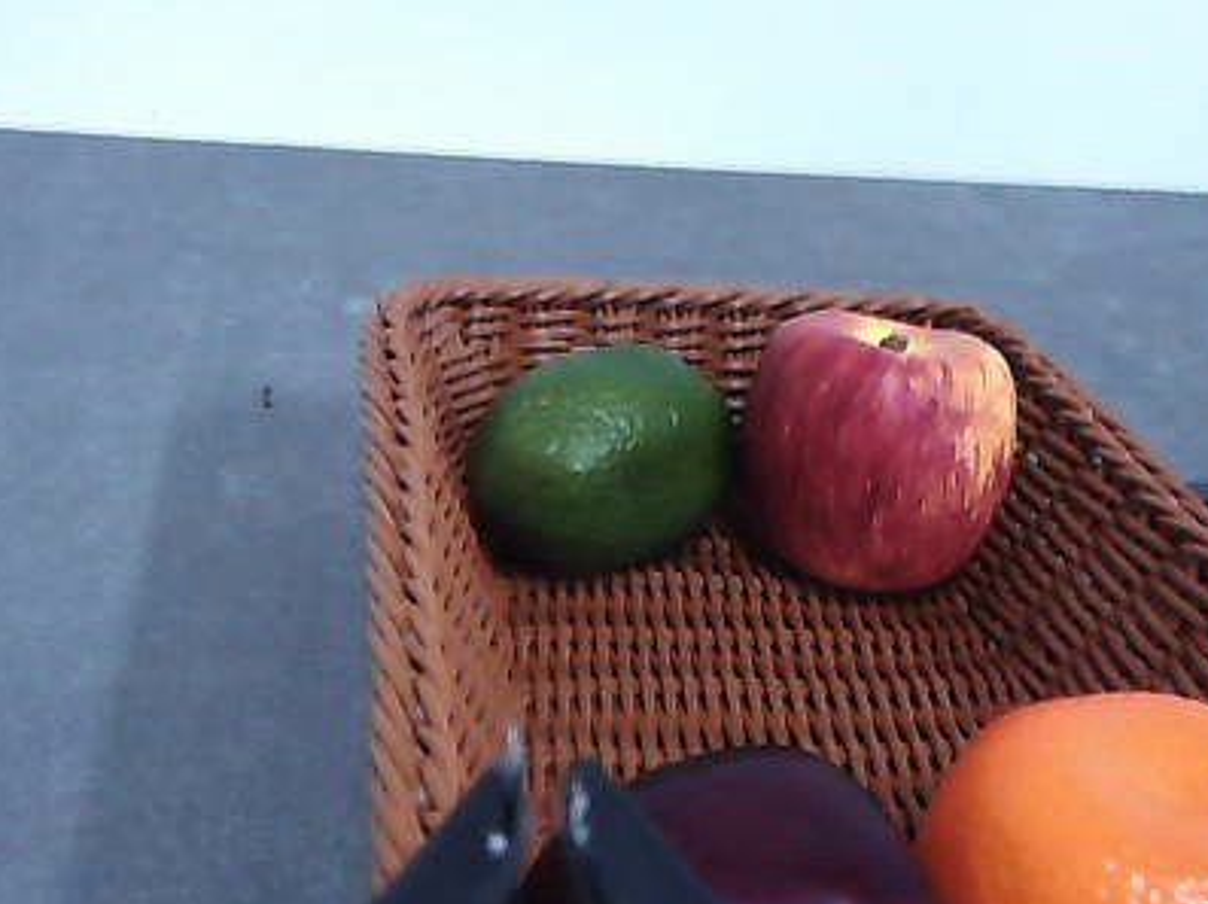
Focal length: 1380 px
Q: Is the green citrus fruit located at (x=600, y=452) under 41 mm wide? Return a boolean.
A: false
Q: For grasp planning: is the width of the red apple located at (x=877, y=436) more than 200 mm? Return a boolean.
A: false
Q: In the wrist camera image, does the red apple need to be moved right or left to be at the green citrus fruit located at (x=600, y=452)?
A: left
